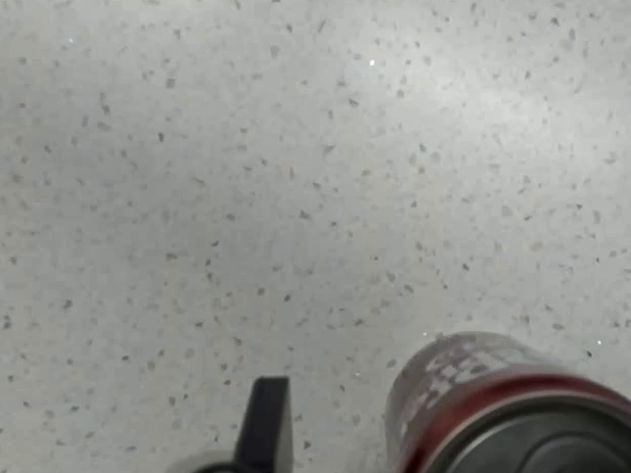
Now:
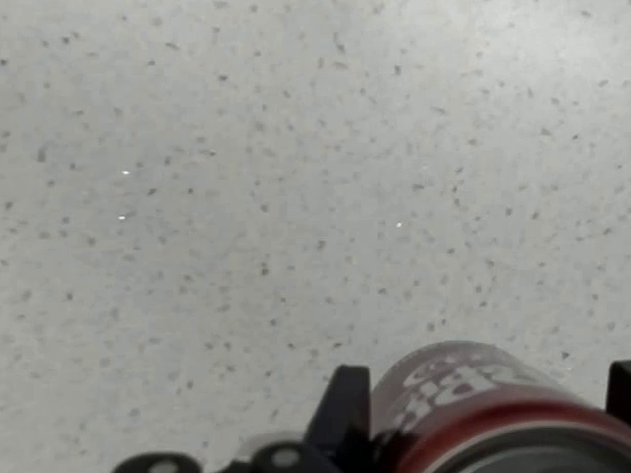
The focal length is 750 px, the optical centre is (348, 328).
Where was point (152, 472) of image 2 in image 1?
on the gripper
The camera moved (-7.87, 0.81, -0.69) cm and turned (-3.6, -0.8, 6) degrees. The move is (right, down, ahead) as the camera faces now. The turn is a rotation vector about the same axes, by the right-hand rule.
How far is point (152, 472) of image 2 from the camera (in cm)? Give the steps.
In image 1: it moves with the camera, so can't triangulate
Depth ≈ 11.8 cm
